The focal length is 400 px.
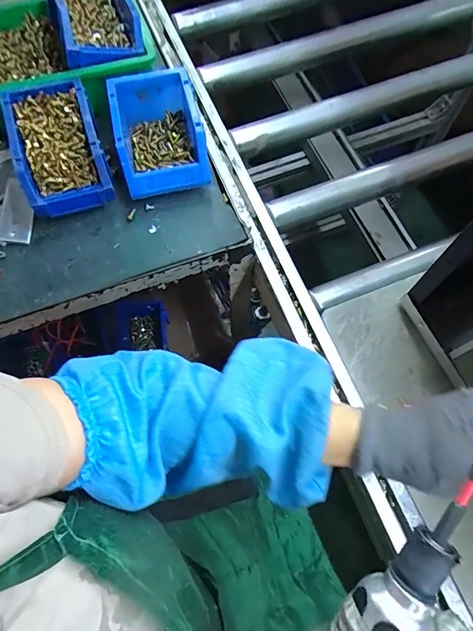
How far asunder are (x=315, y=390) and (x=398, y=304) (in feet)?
0.885

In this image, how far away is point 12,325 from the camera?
48.2 cm

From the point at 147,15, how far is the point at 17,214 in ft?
1.693

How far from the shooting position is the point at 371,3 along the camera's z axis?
0.907m

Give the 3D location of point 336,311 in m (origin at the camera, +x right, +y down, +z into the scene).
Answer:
(0.126, -0.005, 0.503)

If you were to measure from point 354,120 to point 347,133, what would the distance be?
0.932 feet

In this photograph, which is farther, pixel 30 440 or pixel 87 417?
pixel 87 417

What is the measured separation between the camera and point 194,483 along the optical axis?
0.306m

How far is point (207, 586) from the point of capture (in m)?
0.380

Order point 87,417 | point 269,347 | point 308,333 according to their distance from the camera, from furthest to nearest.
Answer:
point 308,333, point 269,347, point 87,417

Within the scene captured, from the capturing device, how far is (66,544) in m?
0.212

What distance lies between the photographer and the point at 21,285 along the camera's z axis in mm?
491

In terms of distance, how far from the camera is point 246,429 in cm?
27.9

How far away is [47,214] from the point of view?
19.95 inches

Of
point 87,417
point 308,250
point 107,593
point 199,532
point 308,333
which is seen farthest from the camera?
point 308,250

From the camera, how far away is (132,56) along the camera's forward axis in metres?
0.544

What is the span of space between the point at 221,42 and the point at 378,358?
1.166 metres

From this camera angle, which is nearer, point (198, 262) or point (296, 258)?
point (198, 262)

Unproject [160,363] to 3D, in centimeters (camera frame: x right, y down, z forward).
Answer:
(-6.0, 3.8, 31.4)

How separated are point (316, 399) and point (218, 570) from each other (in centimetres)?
26.5

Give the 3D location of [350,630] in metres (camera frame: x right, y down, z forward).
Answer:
(0.055, 0.151, 0.192)

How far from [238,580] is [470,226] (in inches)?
16.62

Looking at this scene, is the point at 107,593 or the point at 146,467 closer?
the point at 107,593
